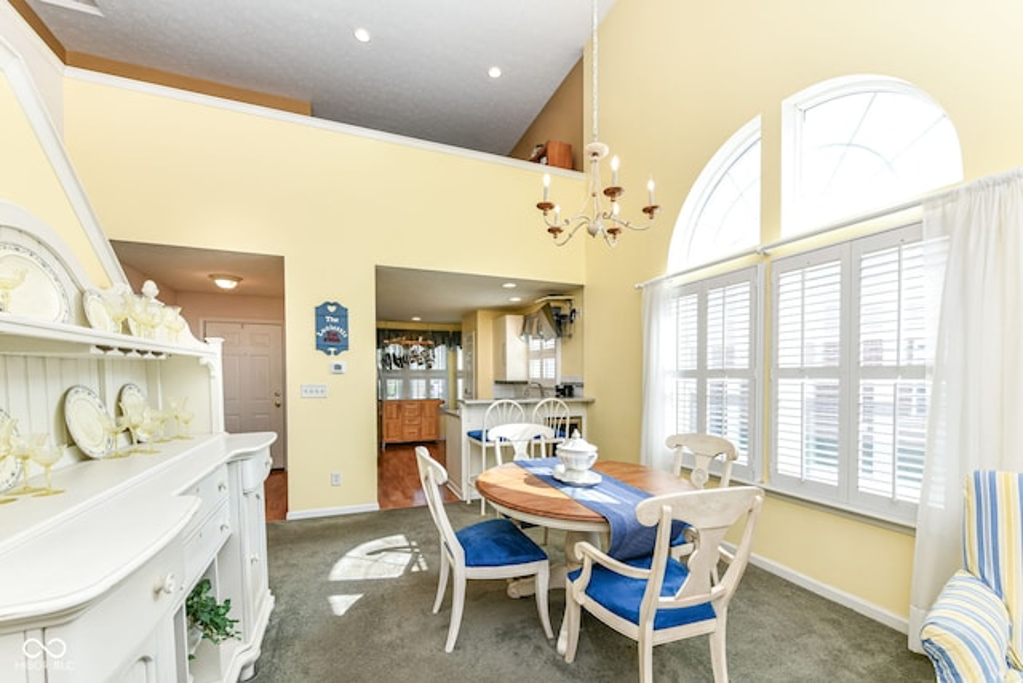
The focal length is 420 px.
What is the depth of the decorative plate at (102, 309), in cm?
158.7
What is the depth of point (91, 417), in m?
1.62
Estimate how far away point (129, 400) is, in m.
1.88
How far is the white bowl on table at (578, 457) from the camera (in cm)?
217.0
